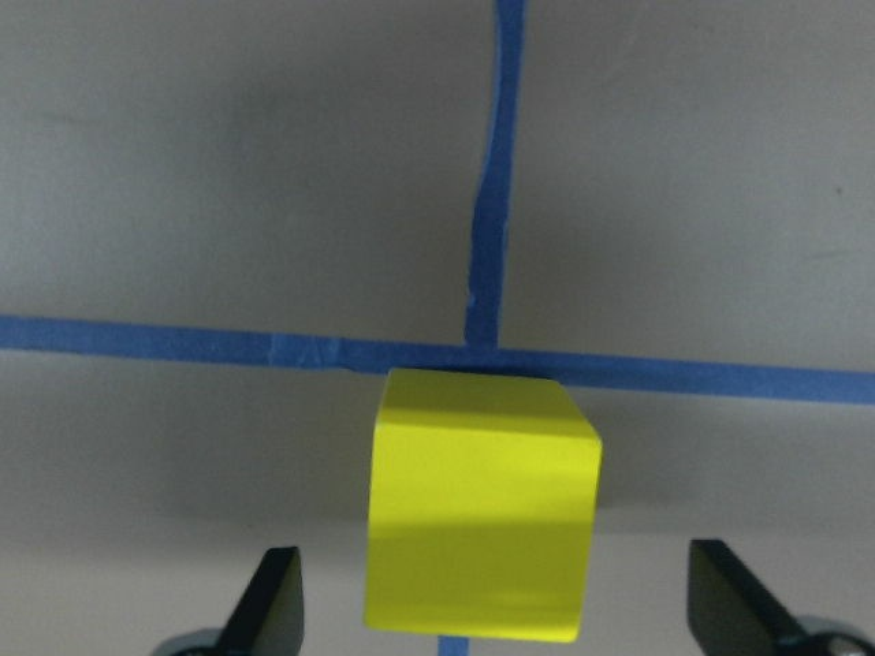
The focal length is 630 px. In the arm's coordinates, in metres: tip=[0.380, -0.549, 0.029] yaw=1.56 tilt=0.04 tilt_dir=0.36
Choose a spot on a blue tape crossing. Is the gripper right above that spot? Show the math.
Blue tape crossing: pixel (487, 353)
Going straight down, the gripper lands at: (490, 557)
Error right in the image ≈ 0.003 m
Error up in the image ≈ 0.046 m
Image right, in the arm's axes = (cos(yaw), sin(yaw)) = (cos(1.56), sin(1.56)) = (0.011, 1.000)
Image up, in the arm's axes = (-sin(yaw), cos(yaw)) = (-1.000, 0.011)
Move = error right · image right + error up · image up = 0.003 · (0.011, 1.000) + 0.046 · (-1.000, 0.011) = (-0.046, 0.004) m
Goal = tip + move = (0.380, -0.549) + (-0.046, 0.004) = (0.334, -0.545) m
Length of the move = √((-0.046)² + 0.004²) = 0.046 m
Lined up (within 0.02 m)? 0.046 ≥ 0.02, so no
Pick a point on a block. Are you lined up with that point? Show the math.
Block: pixel (479, 506)
Going straight down, the gripper lands at: (490, 557)
Error right in the image ≈ -0.003 m
Error up in the image ≈ 0.022 m
Image right, in the arm's axes = (cos(yaw), sin(yaw)) = (cos(1.56), sin(1.56)) = (0.011, 1.000)
Image up, in the arm's axes = (-sin(yaw), cos(yaw)) = (-1.000, 0.011)
Move = error right · image right + error up · image up = -0.003 · (0.011, 1.000) + 0.022 · (-1.000, 0.011) = (-0.022, -0.003) m
Goal = tip + move = (0.380, -0.549) + (-0.022, -0.003) = (0.358, -0.552) m
Length of the move = √((-0.022)² + (-0.003)²) = 0.022 m
Lined up (within 0.02 m)? 0.022 ≥ 0.02, so no
